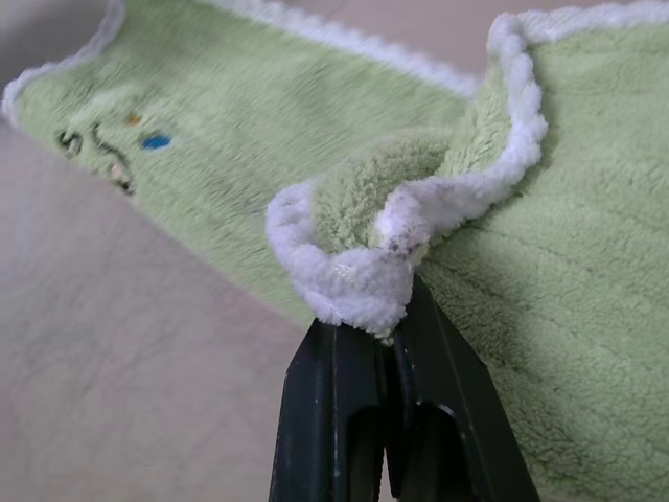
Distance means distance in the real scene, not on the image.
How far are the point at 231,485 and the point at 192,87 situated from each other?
0.143 metres

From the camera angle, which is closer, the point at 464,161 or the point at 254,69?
the point at 464,161

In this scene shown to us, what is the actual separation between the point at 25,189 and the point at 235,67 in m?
0.119

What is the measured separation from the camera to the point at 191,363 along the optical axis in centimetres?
14.2

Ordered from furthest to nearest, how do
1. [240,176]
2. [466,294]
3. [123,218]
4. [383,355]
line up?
[123,218] → [240,176] → [466,294] → [383,355]

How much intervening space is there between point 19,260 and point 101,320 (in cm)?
5.7

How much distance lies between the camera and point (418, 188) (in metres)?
0.086

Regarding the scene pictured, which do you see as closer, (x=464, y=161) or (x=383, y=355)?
(x=383, y=355)

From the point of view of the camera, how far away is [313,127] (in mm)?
140

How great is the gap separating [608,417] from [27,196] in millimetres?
231

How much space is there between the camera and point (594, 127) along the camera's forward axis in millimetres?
98

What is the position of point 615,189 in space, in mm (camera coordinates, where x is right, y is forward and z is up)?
(61, 88, 13)

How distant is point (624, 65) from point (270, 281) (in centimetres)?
11.3

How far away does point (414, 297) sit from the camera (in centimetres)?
7.1

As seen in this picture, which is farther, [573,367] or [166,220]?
[166,220]

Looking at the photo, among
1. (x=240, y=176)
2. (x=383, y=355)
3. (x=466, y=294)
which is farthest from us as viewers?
(x=240, y=176)

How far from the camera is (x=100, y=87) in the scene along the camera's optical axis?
0.168 metres

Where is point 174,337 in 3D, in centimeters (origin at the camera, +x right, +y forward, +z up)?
(-5.6, 14.7, -3.1)

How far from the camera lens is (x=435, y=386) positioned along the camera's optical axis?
61 mm

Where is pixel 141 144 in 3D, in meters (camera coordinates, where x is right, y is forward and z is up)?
(-0.067, 0.145, 0.038)

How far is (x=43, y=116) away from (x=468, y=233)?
0.559ft

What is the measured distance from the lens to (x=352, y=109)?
142 millimetres

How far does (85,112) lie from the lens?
0.159 metres
